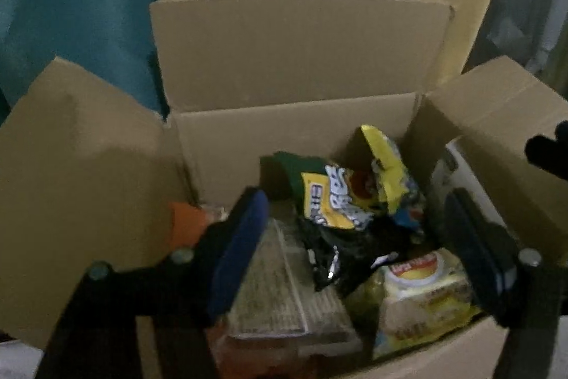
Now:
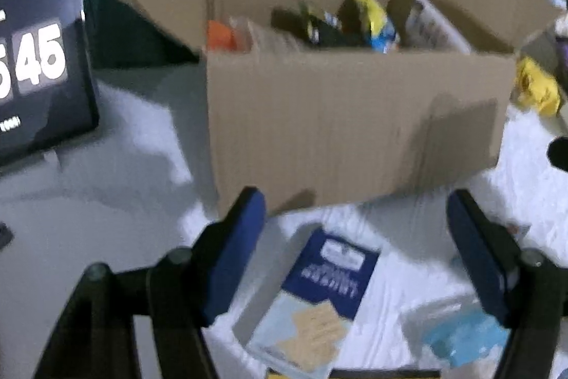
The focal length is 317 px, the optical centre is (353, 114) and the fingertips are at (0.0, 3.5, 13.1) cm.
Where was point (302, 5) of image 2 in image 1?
[296, 164]
